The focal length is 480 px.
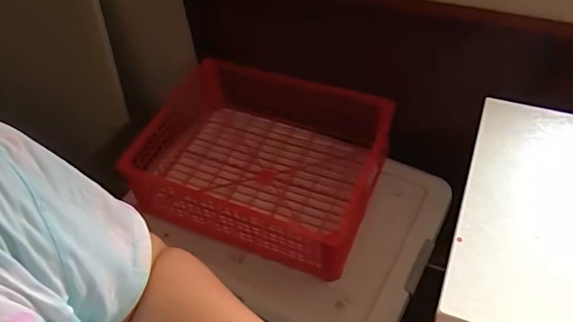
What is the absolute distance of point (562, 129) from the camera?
0.528 m

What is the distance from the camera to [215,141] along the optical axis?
42.94 inches

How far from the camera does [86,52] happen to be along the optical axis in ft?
3.680

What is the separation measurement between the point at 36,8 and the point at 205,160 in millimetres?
527

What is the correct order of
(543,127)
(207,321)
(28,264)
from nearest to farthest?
(28,264) → (207,321) → (543,127)

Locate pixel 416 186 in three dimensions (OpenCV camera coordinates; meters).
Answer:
(0.272, 0.054, 0.998)

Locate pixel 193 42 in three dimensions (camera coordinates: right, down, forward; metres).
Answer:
(-0.203, -0.259, 1.040)

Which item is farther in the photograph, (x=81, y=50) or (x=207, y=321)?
(x=81, y=50)

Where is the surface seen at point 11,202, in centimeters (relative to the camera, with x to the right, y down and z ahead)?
(-13.8, 2.1, 23.8)

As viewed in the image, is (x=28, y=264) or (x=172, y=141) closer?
(x=28, y=264)

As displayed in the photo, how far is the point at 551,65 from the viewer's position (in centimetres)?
79.3

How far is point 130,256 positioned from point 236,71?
78.0 centimetres

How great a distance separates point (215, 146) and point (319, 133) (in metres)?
0.238

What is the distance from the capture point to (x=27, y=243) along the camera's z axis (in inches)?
9.47

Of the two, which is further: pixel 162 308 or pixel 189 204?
pixel 189 204

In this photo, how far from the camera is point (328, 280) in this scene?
887 millimetres

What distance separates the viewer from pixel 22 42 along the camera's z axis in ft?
3.706

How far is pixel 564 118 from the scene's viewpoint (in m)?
0.535

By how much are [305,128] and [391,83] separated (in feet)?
0.827

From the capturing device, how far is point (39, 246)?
24.8cm

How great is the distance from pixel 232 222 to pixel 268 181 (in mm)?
164

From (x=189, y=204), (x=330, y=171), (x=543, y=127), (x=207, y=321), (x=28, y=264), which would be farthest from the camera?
(x=330, y=171)

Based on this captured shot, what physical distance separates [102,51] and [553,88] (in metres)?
0.951
